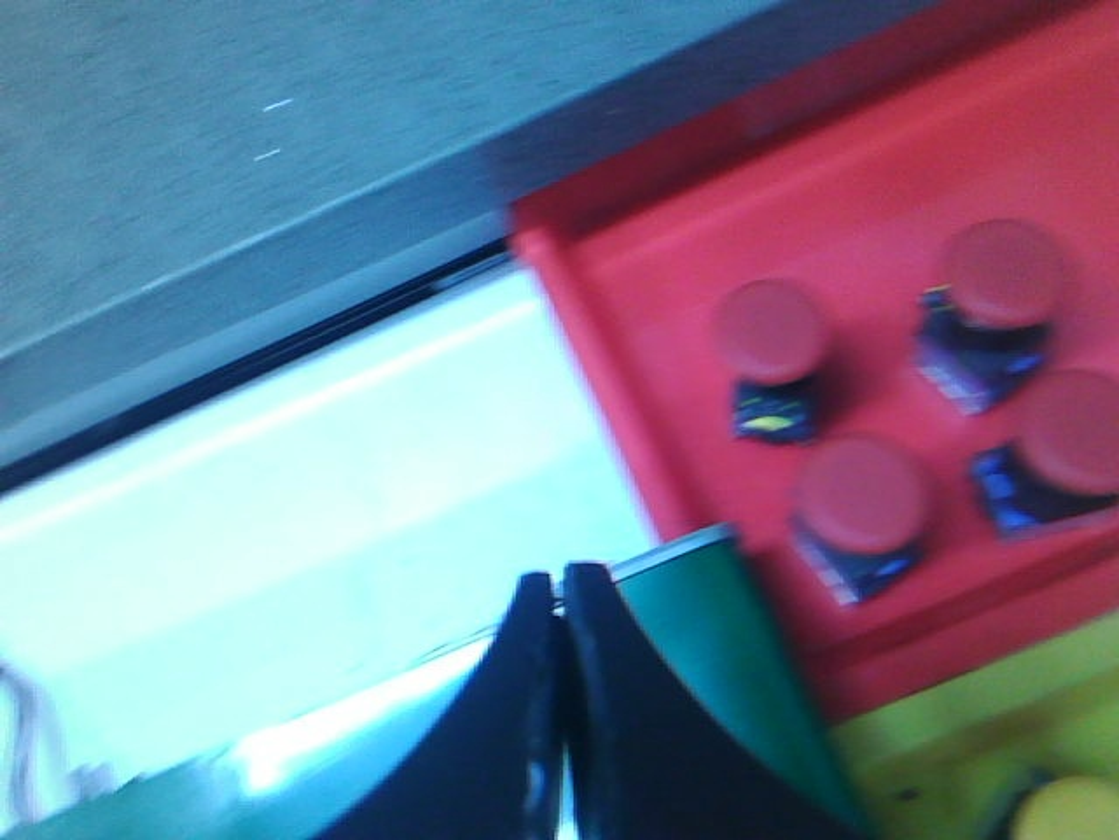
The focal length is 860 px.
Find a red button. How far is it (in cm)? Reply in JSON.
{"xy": [771, 331], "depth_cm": 28.2}
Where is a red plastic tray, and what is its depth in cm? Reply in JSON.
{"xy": [848, 209], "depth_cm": 37.5}
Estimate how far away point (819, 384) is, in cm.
35.0
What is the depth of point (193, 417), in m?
0.423
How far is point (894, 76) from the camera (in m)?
0.382
